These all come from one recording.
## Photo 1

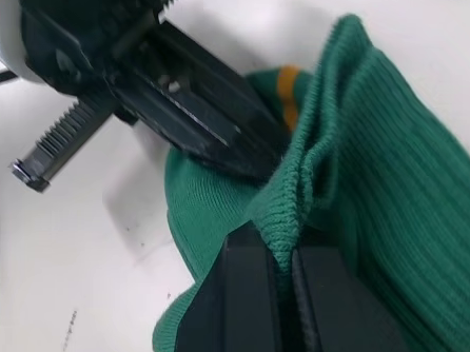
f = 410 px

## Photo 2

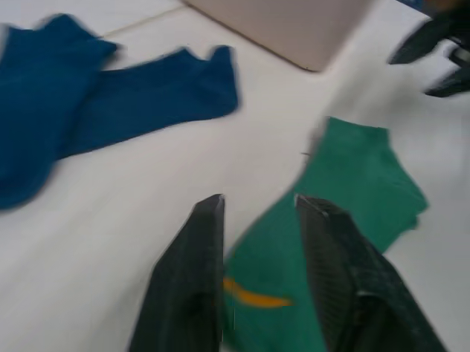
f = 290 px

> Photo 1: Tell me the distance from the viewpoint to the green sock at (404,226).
The green sock at (404,226) is at a depth of 94 mm.
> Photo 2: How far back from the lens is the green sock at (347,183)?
Along the camera's viewing axis, the green sock at (347,183) is 230 mm out.
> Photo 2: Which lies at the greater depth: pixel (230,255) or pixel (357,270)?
Between pixel (230,255) and pixel (357,270), the more distant from the lens is pixel (230,255).
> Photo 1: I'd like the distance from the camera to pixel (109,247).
The range from the camera to pixel (109,247) is 206 mm.
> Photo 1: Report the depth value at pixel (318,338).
The estimated depth of pixel (318,338) from the camera is 61 mm.
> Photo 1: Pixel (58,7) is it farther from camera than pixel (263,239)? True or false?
True
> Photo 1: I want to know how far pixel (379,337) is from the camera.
The distance between the lens and pixel (379,337) is 61 mm.
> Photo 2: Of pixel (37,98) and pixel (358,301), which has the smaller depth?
Between pixel (37,98) and pixel (358,301), the one closer to the camera is pixel (358,301).
